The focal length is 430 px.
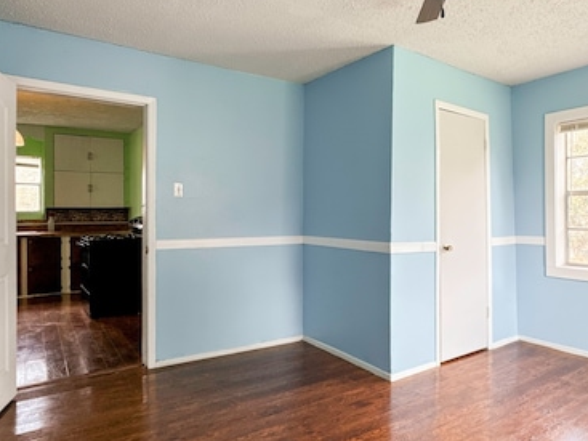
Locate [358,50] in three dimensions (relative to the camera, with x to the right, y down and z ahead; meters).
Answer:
(0.50, -1.28, 3.25)

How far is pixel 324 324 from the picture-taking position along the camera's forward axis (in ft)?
12.6

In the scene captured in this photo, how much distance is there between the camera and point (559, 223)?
3499mm

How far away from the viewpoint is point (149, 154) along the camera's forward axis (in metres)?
3.58

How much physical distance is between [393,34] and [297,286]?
2350 mm

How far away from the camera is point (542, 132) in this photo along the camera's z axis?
11.8ft

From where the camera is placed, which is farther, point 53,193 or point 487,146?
point 53,193

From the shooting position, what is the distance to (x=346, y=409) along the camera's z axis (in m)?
2.64

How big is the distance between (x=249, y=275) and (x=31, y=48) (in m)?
2.21

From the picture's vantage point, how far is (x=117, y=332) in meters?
4.66

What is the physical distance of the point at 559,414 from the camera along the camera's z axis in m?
2.35

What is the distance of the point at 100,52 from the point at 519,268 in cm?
391

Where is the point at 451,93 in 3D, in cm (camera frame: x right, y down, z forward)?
(131, -105, 342)

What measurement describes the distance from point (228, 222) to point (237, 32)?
153 centimetres

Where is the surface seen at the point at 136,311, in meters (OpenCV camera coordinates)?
(-1.79, 1.08, 5.55)

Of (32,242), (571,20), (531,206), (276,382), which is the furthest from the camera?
(32,242)

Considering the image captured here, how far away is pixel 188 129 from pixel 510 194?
9.59 feet

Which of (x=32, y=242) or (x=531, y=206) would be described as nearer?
(x=531, y=206)

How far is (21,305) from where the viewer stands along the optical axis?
6.16 meters

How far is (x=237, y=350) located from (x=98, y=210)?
472 cm

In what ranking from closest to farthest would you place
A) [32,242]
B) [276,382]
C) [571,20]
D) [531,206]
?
[571,20] → [276,382] → [531,206] → [32,242]

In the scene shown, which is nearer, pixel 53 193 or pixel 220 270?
pixel 220 270

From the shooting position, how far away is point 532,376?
9.65 feet
